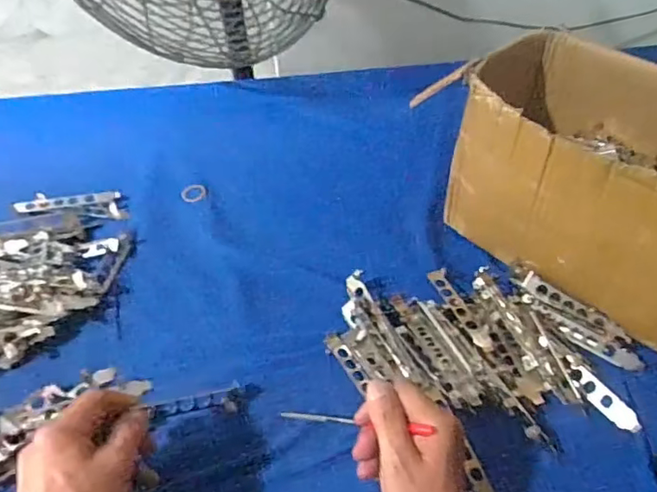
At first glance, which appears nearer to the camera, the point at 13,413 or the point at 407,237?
the point at 13,413

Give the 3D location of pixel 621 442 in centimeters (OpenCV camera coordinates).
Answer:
(26.1, 17.4, 46.2)

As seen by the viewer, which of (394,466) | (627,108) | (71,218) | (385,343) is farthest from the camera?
(71,218)

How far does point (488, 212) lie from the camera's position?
1.961 ft

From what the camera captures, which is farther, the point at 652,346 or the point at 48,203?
the point at 48,203

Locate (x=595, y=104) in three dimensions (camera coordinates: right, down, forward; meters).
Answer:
(0.326, -0.173, 0.653)

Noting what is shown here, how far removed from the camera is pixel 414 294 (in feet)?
1.953

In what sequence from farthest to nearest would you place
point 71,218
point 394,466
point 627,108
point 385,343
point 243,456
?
1. point 71,218
2. point 627,108
3. point 385,343
4. point 243,456
5. point 394,466

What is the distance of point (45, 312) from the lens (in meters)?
0.589

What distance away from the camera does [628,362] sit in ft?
1.710

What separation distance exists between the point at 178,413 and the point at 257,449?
80mm

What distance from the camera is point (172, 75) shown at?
254.8 cm

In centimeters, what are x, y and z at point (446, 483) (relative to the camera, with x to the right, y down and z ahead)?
(8.2, 16.3, 36.8)

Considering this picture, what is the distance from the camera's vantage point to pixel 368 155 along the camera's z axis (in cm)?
80.6

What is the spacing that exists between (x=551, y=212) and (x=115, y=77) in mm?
2494

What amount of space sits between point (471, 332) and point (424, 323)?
4.9 cm

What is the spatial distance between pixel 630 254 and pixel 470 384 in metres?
0.195

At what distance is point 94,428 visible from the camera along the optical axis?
0.409 m

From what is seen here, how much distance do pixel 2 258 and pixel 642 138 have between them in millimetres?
725

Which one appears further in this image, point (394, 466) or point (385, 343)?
point (385, 343)

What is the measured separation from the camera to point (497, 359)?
526mm

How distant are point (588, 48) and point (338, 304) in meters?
0.418

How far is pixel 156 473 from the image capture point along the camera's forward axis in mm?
465
